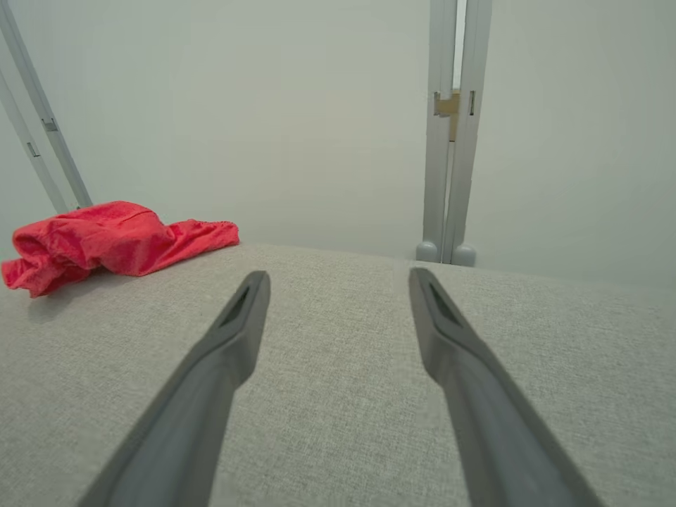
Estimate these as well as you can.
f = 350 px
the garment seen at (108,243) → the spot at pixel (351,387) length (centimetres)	29.2
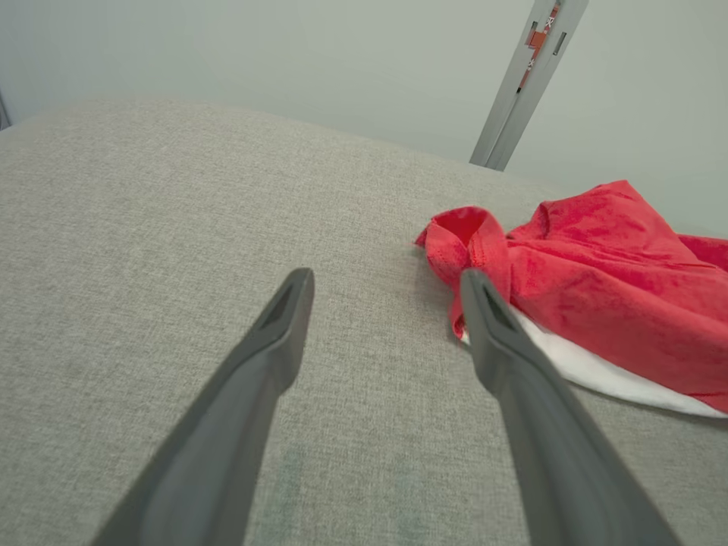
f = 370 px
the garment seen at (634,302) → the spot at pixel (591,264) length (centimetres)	4.1
